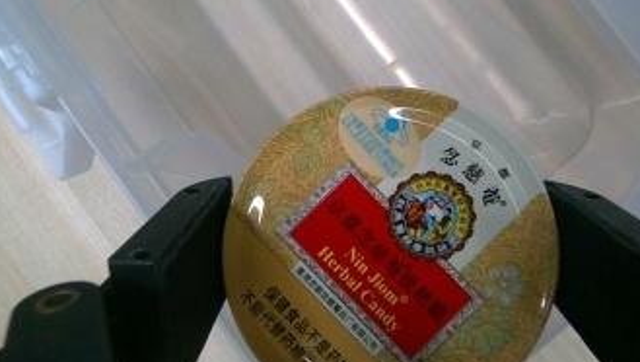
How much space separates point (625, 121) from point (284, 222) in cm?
21.6

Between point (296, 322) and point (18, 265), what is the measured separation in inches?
7.69

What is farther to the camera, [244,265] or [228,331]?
[228,331]

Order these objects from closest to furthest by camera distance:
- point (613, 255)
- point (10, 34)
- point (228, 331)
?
point (613, 255) → point (10, 34) → point (228, 331)

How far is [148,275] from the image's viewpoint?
6.2cm

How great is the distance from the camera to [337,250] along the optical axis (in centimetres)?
7.5

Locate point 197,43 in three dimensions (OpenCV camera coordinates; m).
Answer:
(-0.062, -0.070, 0.216)

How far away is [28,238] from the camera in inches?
8.31

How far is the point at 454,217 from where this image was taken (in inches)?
2.93

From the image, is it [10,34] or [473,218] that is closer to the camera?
[473,218]

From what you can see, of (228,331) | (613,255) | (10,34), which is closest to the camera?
(613,255)

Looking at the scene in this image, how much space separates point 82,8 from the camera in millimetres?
217

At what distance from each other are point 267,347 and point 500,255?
1.75 inches

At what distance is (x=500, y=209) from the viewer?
0.07 m

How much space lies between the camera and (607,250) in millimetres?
68

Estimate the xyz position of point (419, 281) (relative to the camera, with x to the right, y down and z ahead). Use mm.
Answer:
(18, 18, 75)

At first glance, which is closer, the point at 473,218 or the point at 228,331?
the point at 473,218

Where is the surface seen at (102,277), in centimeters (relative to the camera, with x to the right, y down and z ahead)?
(-10.4, 4.6, 20.9)

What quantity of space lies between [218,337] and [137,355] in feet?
0.49

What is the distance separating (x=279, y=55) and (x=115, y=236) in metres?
0.12

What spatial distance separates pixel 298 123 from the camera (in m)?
0.08

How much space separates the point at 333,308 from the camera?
0.07 m

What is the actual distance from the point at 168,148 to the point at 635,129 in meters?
0.24
